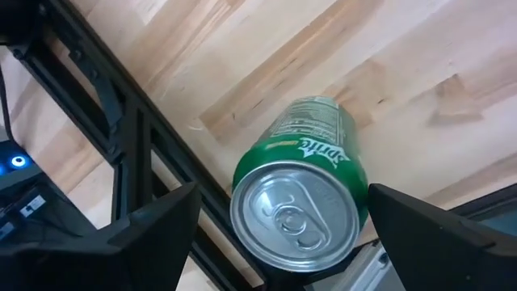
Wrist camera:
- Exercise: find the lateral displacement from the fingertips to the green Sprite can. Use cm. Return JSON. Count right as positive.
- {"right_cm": 0.5}
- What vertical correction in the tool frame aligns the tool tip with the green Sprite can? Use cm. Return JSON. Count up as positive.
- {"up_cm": -0.2}
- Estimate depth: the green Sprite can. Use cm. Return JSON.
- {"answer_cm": 10.0}
